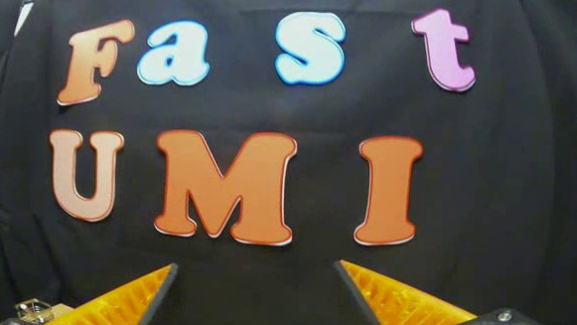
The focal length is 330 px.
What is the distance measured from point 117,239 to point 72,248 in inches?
6.36

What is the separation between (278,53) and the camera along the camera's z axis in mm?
749

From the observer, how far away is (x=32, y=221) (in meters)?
0.672

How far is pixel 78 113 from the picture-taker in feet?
2.330

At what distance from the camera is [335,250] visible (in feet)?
2.280

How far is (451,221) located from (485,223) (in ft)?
0.357

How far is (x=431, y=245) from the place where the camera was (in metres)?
0.689

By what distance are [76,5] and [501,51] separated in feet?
4.455

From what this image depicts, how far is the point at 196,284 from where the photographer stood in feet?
2.282

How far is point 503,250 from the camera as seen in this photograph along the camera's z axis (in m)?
0.685

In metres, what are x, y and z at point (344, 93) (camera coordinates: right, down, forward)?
(0.133, -0.180, 0.723)

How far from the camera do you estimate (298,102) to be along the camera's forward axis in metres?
0.727

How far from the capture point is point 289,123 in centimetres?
72.0

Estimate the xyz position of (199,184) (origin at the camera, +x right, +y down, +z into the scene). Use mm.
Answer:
(-204, 60, 709)

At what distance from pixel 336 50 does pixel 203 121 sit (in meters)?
0.388

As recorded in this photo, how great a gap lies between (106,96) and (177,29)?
11.15 inches

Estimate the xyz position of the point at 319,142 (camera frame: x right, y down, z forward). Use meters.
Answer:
(0.070, -0.050, 0.713)

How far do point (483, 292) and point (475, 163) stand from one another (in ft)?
1.319
